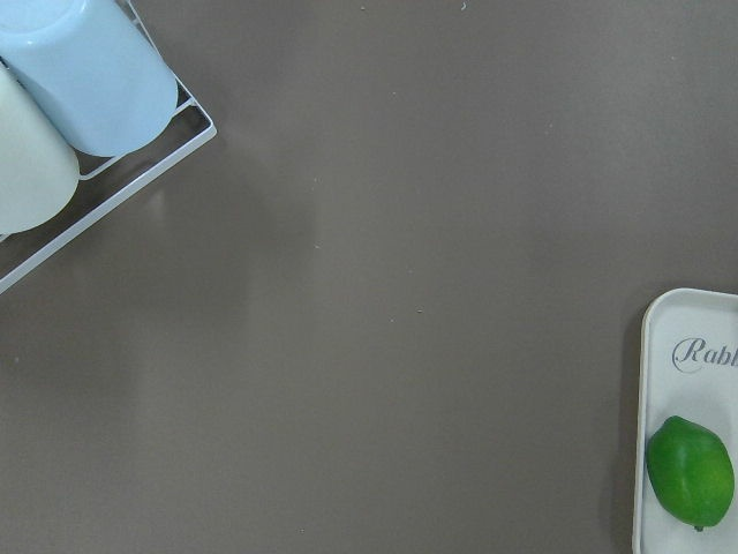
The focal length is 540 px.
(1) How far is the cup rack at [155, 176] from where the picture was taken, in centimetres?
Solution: about 39.6 cm
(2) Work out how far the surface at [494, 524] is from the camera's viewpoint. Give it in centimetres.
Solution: about 37.8 cm
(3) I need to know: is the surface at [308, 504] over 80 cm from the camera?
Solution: no
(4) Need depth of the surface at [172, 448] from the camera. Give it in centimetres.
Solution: about 37.0 cm
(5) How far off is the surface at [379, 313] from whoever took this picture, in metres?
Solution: about 0.395 m
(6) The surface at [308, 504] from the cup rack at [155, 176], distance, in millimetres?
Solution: about 261 mm
